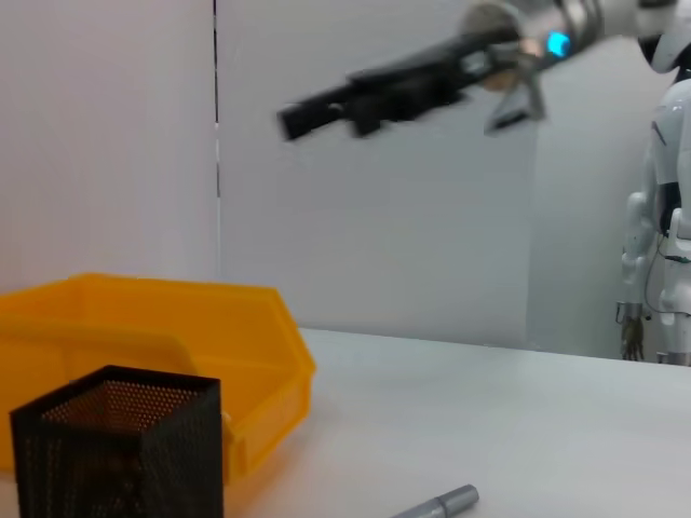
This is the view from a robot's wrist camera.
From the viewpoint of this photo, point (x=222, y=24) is 2.8 feet away.
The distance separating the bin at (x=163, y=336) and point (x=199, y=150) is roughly 1.6 feet.
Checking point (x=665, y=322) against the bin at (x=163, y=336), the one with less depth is the bin at (x=163, y=336).
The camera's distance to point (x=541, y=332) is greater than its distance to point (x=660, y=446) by 6.6 feet.
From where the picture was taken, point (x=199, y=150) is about 2.7 feet away.
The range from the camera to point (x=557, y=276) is 8.2 feet.
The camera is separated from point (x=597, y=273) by 8.1 feet.
